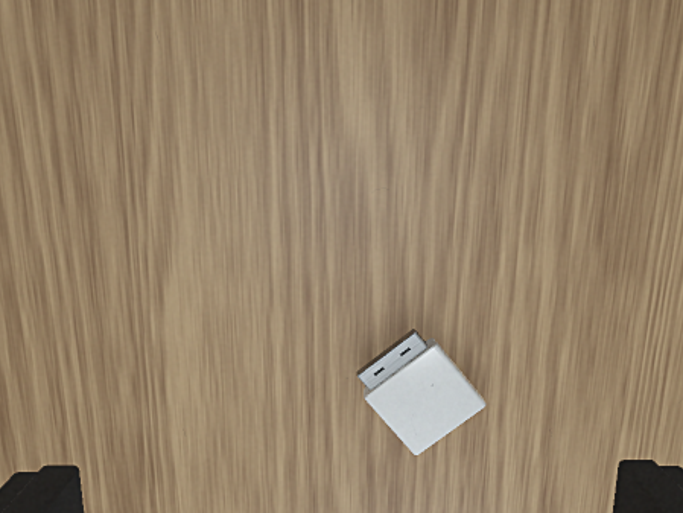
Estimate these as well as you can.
Q1. How much distance separates the camera from the plug seen at (419,391)?
A1. 22.5 cm

Q2. the depth at the spot at pixel (140,157)?
A2. 21.2 cm

Q3. Calculate the distance from the spot at pixel (114,314) to the plug seen at (419,391).
A3. 12.9 cm

Q4. Tell me the distance between the spot at pixel (146,227) and the spot at pixel (140,157).
A4. 2.7 cm

Q5. Of the two, the spot at pixel (590,63) and the spot at pixel (60,451), which is closest to the camera?
A5. The spot at pixel (590,63)

Q6. how about the spot at pixel (238,277), is it farther than 40 cm from the camera
(yes/no)
A6. No

Q7. I want to know how far the spot at pixel (114,314) is from the camera.
A7. 22.5 cm

